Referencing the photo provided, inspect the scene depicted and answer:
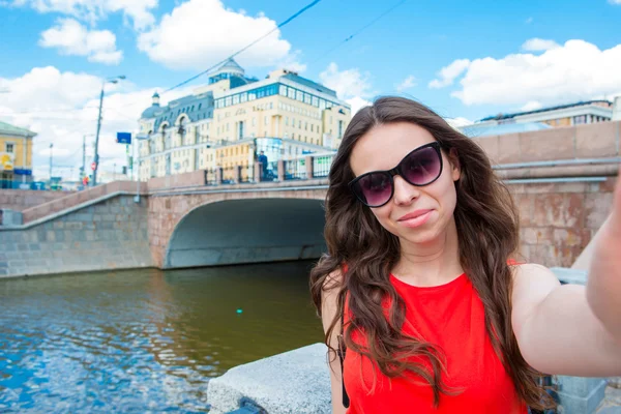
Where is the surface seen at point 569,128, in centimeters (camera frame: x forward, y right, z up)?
(707, 400, 120)

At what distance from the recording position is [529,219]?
7.63 m

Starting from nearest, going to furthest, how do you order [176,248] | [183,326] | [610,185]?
[610,185]
[183,326]
[176,248]

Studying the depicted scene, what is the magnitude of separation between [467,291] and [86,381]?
7.97 meters

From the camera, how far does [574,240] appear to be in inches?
279

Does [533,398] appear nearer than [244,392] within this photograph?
Yes

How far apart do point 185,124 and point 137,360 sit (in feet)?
197

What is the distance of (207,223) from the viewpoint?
66.7 ft

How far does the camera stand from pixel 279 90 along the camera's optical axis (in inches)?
2067

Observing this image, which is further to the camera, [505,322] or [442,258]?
[442,258]

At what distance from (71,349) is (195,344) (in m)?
2.37

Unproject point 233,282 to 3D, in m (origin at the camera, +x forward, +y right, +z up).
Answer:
(17.02, -2.86, -2.78)

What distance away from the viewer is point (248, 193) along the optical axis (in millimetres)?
15758

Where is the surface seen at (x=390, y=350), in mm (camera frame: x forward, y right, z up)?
(1233, 216, -386)

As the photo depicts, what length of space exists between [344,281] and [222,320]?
35.3ft

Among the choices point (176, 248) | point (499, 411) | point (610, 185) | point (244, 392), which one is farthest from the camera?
point (176, 248)

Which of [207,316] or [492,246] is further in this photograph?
[207,316]

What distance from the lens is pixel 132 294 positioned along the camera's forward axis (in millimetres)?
14422

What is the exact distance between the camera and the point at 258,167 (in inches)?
610

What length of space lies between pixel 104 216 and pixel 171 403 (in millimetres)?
14754

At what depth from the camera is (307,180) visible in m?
13.2

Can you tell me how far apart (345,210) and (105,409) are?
21.4 ft

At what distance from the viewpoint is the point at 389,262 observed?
1483 mm
